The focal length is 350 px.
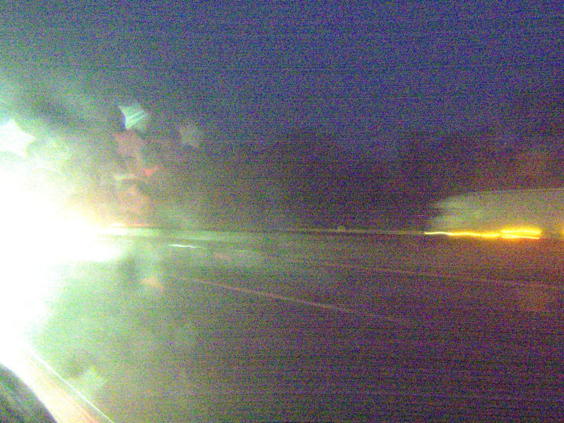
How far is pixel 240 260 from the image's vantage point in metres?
11.4

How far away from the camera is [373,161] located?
68.2 metres

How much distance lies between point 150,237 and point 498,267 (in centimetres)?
1667

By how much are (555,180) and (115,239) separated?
29.3 m

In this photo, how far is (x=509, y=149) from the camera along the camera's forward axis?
4140cm

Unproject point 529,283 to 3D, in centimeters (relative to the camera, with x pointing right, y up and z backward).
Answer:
(515, -146, -713)

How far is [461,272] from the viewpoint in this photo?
8.59 meters

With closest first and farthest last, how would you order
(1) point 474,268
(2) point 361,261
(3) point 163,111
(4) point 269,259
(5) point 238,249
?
1. (3) point 163,111
2. (1) point 474,268
3. (2) point 361,261
4. (4) point 269,259
5. (5) point 238,249

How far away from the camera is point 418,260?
9.43 metres

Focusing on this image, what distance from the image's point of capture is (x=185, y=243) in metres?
17.1

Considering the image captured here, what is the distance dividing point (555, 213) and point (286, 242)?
70.2 feet

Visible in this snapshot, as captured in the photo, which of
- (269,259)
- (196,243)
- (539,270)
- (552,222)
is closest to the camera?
(539,270)

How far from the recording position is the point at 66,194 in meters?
4.04

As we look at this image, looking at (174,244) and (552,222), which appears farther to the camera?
(552,222)

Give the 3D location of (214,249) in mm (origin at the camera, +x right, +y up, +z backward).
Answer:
(-2892, -1601, -15255)

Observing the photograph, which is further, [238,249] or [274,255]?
[238,249]

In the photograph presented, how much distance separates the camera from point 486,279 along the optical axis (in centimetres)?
769

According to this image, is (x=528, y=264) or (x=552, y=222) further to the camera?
(x=552, y=222)

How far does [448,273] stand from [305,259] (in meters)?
4.45

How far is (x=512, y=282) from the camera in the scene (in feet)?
23.9

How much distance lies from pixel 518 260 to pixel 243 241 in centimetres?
960

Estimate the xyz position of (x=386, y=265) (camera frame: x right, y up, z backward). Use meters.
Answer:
(2.94, -1.47, -9.79)

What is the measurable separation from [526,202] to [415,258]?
20.5m
